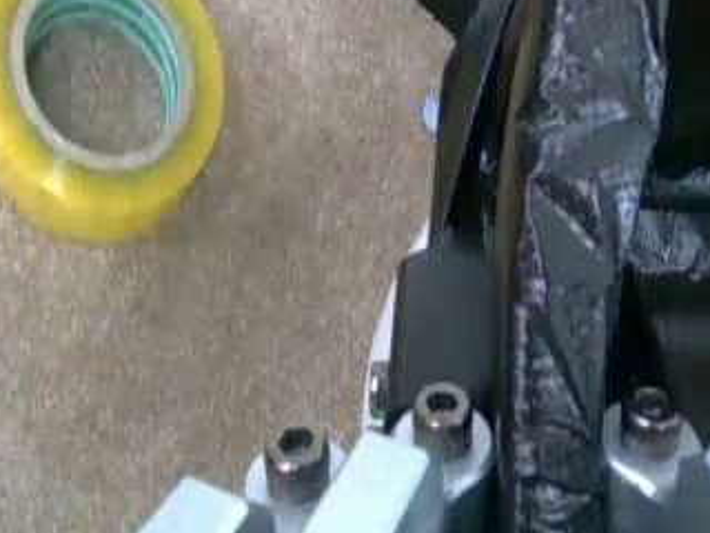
Guess how far the point at <376, 5> is from the lens.
53 cm.
Give me the depth of the point at <234, 41>.
48 cm.
What depth does the camera see the point at <309, 178> at?
48 cm.
